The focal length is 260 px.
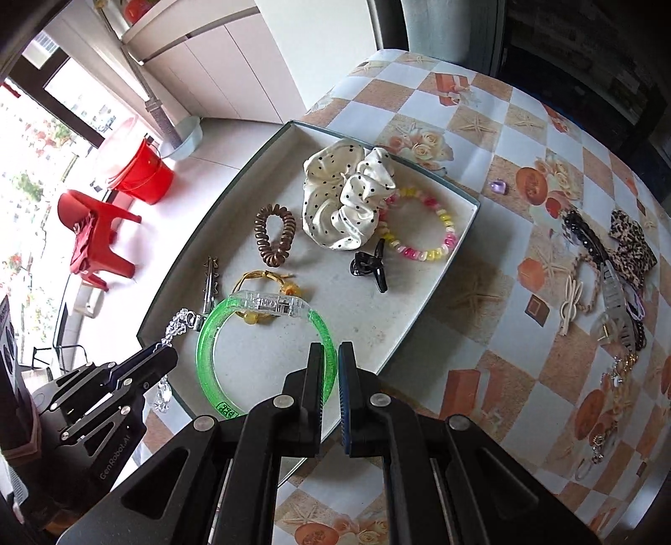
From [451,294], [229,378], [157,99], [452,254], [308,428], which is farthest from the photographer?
[157,99]

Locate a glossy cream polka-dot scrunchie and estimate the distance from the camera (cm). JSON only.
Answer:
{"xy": [345, 194], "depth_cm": 19.3}

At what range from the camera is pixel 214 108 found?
1035mm

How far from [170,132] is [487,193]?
1.578m

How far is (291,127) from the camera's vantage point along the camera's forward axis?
0.242 metres

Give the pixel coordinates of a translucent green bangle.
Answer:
(235,352)

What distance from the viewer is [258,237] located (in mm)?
227

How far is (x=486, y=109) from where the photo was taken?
0.757ft

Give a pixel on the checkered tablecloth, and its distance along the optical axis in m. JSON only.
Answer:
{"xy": [482, 125], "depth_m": 0.227}

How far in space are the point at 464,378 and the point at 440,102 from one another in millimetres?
319

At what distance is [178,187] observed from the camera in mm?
1173

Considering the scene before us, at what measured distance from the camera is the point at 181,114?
114.4cm

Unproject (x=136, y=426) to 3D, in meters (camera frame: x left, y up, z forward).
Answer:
(0.108, -0.079, 0.099)

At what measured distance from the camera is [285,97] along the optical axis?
775 millimetres

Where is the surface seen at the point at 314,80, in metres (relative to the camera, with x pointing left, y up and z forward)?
(0.036, 0.508, 0.489)

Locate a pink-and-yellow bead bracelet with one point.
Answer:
(423, 240)

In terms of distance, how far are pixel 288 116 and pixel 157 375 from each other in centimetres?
106.3

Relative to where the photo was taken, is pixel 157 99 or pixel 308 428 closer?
pixel 308 428

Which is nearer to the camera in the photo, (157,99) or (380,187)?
(380,187)

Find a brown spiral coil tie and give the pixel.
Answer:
(275, 235)

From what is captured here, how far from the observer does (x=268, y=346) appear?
0.718ft

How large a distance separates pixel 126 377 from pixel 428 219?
26.8 cm
